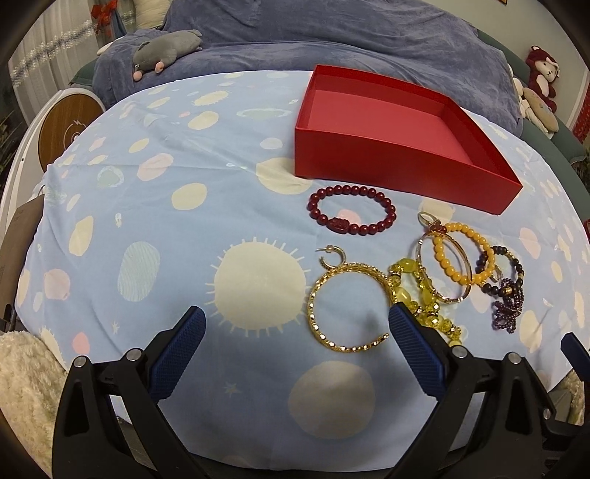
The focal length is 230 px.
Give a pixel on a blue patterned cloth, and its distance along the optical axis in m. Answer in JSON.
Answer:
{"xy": [155, 228], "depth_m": 0.161}

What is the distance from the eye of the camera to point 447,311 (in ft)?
0.424

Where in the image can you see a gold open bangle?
(346,306)

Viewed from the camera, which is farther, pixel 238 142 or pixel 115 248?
pixel 238 142

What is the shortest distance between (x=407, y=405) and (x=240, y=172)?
8.78 inches

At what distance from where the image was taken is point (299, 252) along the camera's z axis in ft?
0.505

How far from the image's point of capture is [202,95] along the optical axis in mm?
321

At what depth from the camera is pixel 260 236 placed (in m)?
0.160

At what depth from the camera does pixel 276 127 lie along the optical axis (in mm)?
243

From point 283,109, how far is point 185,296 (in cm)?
26.1

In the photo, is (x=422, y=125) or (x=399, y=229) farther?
(x=422, y=125)

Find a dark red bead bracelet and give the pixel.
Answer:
(352, 213)

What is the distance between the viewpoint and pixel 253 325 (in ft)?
0.413

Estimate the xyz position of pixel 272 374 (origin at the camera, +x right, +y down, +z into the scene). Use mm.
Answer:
(-13, 75, 110)

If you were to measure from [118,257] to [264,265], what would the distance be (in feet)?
0.415

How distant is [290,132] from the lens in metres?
0.238

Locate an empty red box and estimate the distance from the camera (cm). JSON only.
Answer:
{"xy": [398, 162], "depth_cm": 16.2}

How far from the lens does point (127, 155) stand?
0.226 meters

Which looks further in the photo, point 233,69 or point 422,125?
point 233,69

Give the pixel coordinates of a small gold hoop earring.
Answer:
(332,258)

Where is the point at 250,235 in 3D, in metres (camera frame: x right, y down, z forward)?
(-0.032, -0.002, 0.160)

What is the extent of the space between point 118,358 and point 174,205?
0.133 m

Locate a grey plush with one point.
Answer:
(166, 48)
